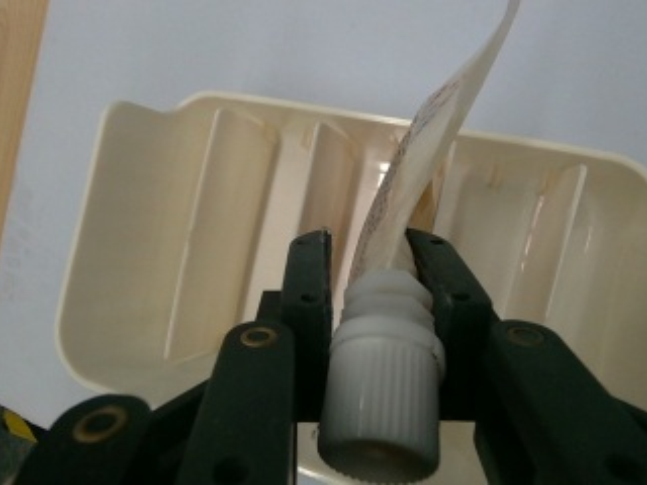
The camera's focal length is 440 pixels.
1. Need depth of the cream divided tray at (166, 203) from the camera. Measure in cm. Just the number.
22.9
2. What distance separates the point at (575, 451) from the white ribbed cap at (383, 399), in cm? Just the number.
2.9
